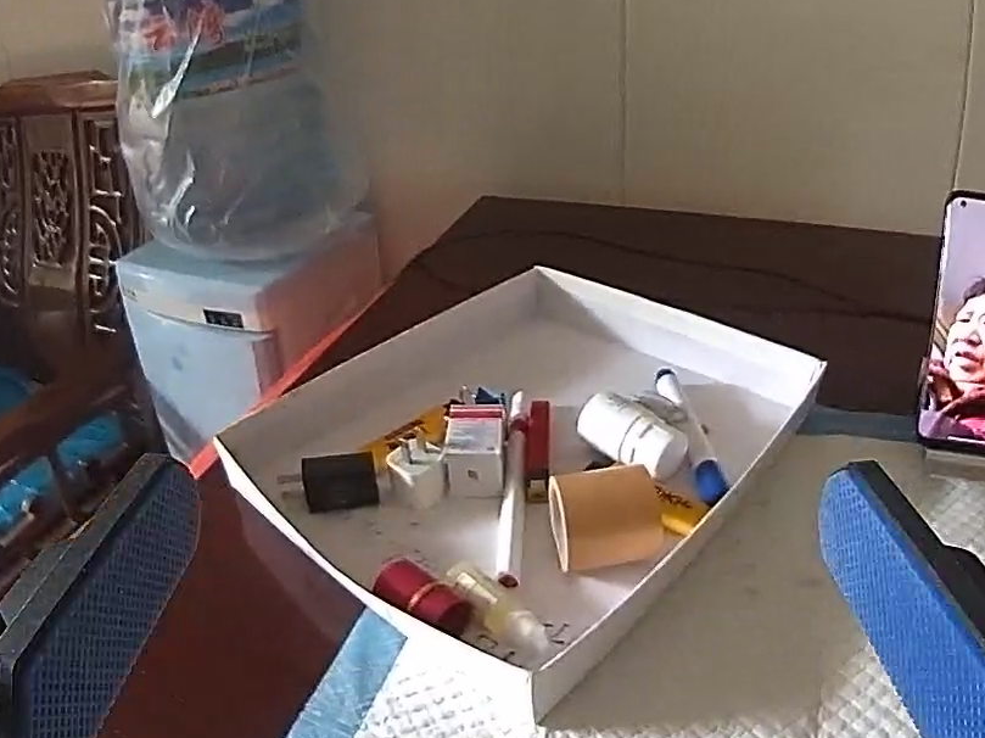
Could you tell me whether the tape roll at (602, 509) would fit into a gap 2 cm wide?
Options: No | Yes
No
What is the depth value of the white tray at (561, 339)?
Options: 17 cm | 32 cm | 58 cm | 9 cm
58 cm
Give the 3D distance separating the white marker at (703, 454) and the white tray at (561, 339).
Options: 38 cm | 18 cm
18 cm
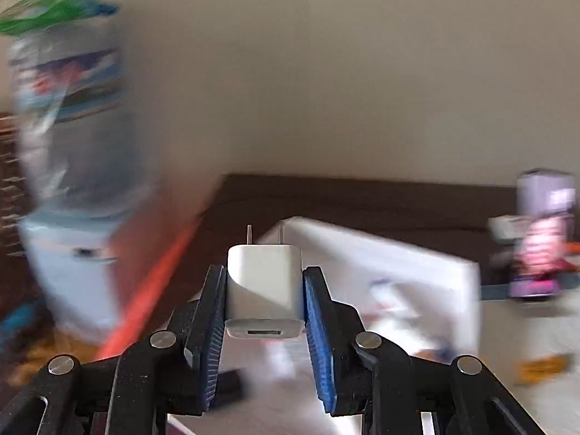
What is the depth value of the white charger at (265, 277)?
Options: 16 cm | 23 cm | 8 cm | 11 cm
11 cm
